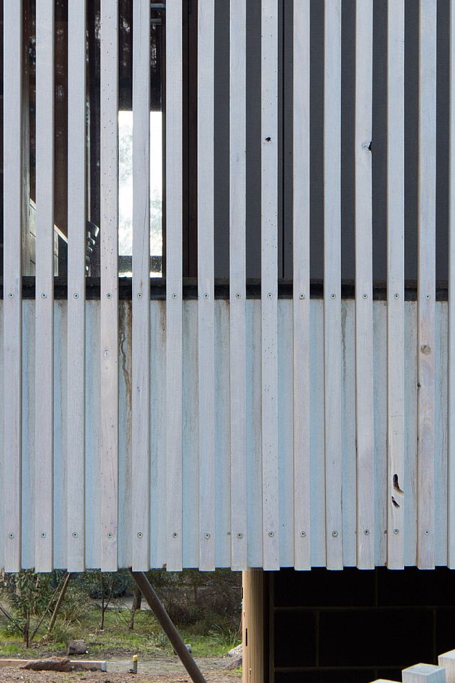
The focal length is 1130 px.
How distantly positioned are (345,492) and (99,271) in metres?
1.34

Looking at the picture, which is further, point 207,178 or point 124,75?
point 124,75

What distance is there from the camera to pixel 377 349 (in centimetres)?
445

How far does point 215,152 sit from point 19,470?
2704mm

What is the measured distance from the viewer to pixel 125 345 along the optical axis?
4382 mm

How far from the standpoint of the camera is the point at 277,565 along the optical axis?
14.3ft

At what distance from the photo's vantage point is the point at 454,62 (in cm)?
449

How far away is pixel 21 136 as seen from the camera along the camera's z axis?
4.53 metres

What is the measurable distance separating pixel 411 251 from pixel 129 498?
10.0 feet

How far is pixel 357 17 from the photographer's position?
4334mm

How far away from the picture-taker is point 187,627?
631 inches

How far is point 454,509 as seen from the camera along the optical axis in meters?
4.37

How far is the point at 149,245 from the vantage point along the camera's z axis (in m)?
4.35

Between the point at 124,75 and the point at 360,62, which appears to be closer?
the point at 360,62

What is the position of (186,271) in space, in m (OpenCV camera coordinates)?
(-0.20, -0.34, 5.46)

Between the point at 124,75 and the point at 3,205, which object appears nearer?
the point at 3,205

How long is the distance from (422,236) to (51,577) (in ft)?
42.3

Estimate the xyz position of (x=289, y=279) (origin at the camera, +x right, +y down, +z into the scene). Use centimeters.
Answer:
(26, -26, 474)

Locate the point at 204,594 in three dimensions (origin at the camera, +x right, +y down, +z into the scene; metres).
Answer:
(-0.33, 3.71, 16.60)

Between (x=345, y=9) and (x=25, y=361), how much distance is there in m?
3.93

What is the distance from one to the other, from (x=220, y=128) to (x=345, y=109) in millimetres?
833
